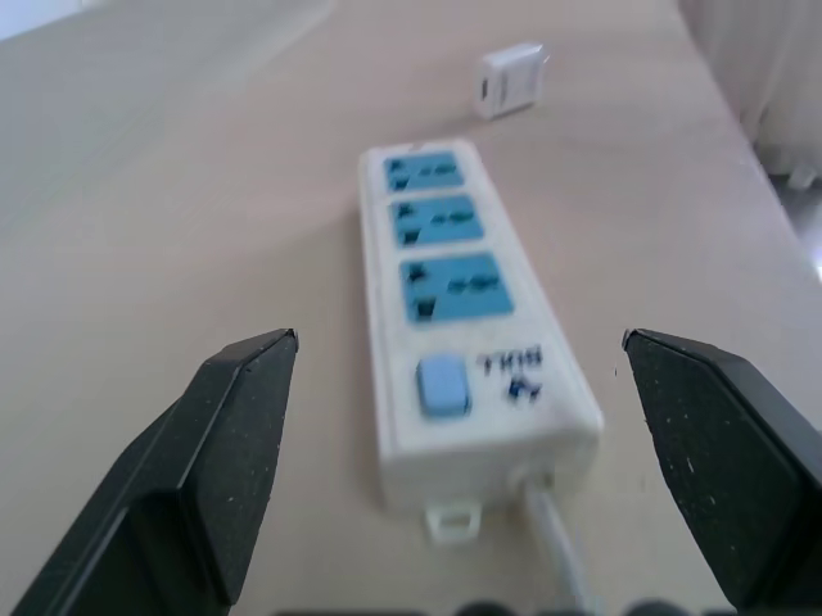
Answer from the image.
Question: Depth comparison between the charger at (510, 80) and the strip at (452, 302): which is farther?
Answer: The charger.

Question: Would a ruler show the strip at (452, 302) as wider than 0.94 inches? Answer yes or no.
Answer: Yes.

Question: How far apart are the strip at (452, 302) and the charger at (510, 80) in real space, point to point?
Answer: Roughly 0.198 metres.

